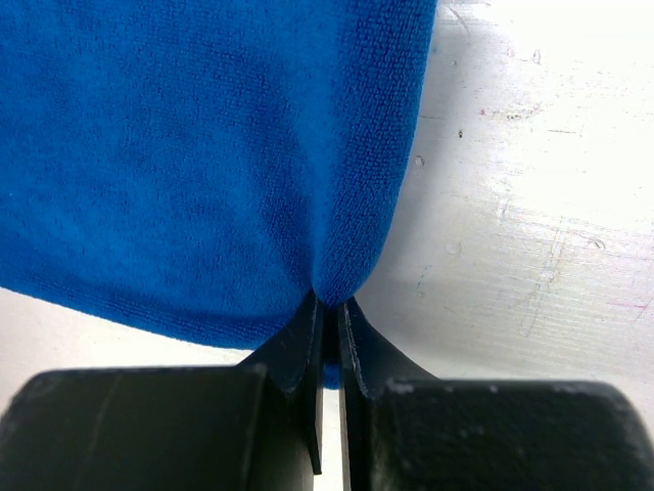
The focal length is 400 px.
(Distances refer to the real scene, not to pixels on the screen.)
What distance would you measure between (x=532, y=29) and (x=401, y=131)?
1.61 inches

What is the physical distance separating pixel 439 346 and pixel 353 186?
72mm

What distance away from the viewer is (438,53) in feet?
0.354

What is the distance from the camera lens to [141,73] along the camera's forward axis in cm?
12.2

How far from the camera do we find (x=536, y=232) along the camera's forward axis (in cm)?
12.2

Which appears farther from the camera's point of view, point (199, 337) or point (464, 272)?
point (199, 337)

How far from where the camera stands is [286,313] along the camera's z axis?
5.92 inches

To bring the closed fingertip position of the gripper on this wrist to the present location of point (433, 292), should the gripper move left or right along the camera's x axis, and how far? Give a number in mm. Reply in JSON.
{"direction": "right", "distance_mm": 36}

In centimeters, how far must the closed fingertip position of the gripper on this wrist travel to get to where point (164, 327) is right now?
7.3

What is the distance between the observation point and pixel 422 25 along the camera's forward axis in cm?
9.7

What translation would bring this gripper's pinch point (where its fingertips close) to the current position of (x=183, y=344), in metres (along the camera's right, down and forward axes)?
(-0.068, 0.024, 0.033)

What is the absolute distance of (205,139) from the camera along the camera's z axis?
127mm

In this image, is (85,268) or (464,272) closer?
(464,272)

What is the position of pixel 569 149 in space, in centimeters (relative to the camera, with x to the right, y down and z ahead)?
(6.5, -2.8, 11.0)

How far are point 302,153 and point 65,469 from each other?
103mm

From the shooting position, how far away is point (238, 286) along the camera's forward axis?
0.148 m

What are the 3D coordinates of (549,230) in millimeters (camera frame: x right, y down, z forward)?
(65, -6, 121)

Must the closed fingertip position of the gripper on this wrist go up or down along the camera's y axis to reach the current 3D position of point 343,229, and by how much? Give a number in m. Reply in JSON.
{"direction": "up", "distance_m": 0.024}

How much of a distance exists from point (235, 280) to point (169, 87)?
0.221ft

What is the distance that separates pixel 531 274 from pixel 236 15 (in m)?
0.117

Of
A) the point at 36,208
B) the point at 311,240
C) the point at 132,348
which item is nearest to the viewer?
the point at 311,240

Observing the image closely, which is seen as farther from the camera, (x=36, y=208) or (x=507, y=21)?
(x=36, y=208)

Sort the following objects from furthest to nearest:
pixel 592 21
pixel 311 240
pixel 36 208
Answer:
pixel 36 208, pixel 311 240, pixel 592 21

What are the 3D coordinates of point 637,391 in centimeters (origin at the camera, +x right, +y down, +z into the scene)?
(10.4, 4.8, 13.7)

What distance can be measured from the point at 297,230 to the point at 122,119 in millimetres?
68

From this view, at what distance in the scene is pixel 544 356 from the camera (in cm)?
14.0

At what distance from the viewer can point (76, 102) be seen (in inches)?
5.16
